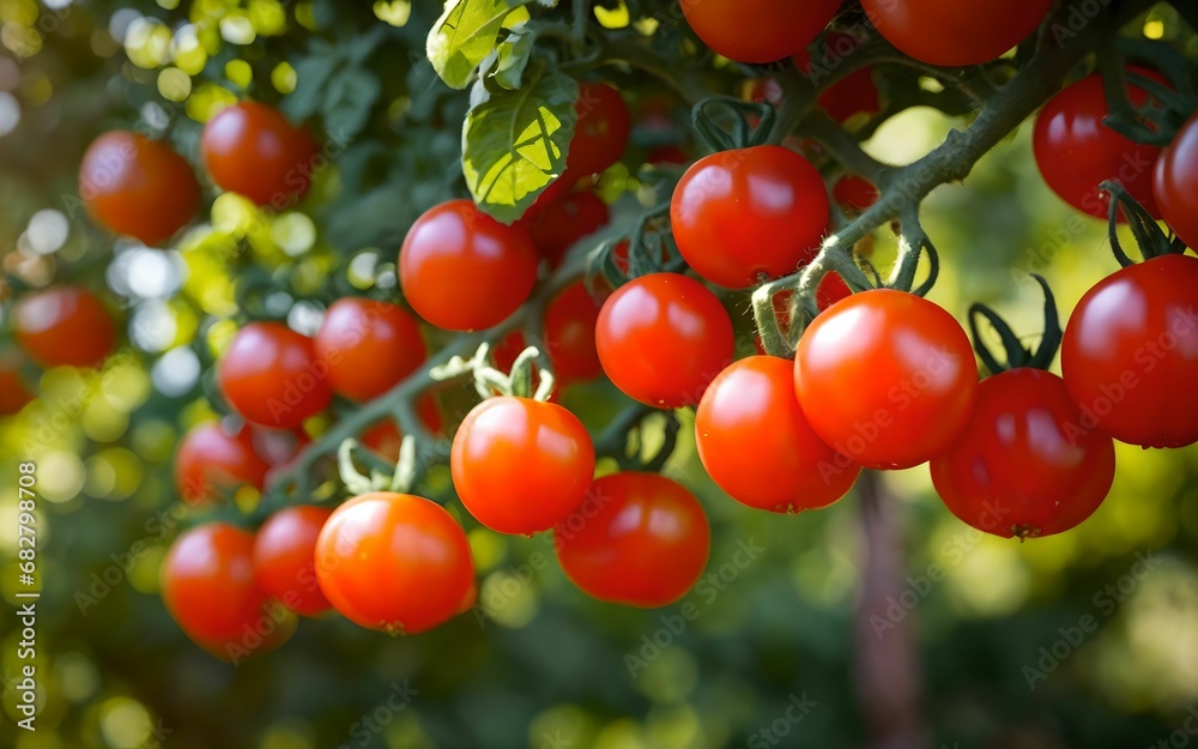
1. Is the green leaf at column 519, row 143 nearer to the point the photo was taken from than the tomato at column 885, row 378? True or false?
false
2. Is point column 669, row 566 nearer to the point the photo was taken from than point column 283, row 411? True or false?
true
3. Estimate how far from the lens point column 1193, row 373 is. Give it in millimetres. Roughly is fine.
258 millimetres
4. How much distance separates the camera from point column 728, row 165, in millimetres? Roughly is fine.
286 millimetres
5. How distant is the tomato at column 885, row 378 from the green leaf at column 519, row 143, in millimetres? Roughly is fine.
87 millimetres
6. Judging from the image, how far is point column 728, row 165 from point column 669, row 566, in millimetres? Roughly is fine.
92 millimetres
